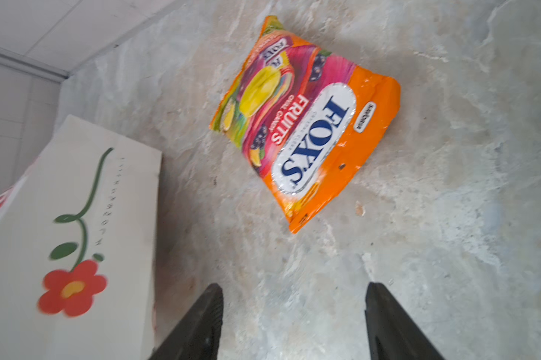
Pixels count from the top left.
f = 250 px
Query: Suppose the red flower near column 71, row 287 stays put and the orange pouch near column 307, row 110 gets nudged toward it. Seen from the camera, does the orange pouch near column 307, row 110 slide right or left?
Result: left
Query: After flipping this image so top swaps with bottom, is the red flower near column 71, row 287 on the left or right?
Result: left
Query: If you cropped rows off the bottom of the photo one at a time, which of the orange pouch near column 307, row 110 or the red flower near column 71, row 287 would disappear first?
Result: the red flower
